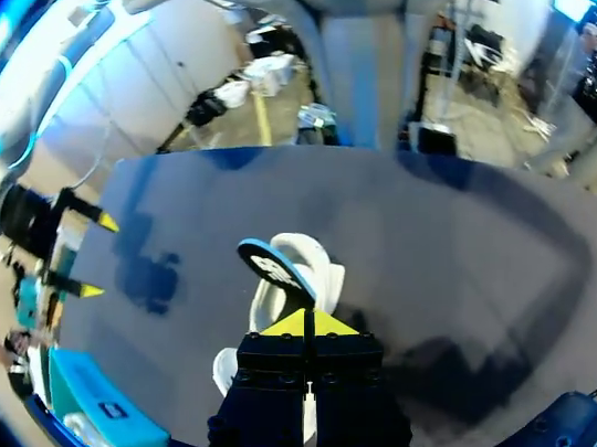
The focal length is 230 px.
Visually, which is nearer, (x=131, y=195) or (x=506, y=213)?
(x=506, y=213)

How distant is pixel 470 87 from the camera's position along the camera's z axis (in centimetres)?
145.7

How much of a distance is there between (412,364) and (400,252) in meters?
0.167

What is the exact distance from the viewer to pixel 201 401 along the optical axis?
283 mm

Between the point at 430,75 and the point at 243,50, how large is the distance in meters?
2.098

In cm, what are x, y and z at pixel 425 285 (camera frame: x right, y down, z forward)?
(17.9, 8.9, 28.9)

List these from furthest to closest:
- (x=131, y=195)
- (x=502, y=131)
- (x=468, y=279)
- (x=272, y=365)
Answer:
(x=502, y=131) → (x=131, y=195) → (x=468, y=279) → (x=272, y=365)

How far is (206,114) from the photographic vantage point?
1991mm

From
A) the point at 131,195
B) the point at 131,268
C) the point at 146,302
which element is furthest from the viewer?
the point at 131,195

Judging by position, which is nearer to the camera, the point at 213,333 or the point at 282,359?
the point at 282,359

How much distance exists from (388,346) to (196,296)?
1.060 ft

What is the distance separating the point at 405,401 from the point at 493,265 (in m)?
0.242

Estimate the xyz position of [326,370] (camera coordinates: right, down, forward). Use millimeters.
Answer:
(10, 54, 73)

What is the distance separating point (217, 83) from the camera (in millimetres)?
2219

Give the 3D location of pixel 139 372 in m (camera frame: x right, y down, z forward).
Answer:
(-0.335, 0.309, 0.326)

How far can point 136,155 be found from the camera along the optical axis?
1.719 meters

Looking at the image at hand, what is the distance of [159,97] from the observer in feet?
5.539

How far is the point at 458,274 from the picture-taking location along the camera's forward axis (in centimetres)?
28.0

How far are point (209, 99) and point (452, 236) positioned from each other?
91.41 inches

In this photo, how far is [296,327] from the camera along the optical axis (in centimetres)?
9.4

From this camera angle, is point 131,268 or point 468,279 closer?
point 468,279

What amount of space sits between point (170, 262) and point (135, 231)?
0.189 m

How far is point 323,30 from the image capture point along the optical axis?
0.467 meters
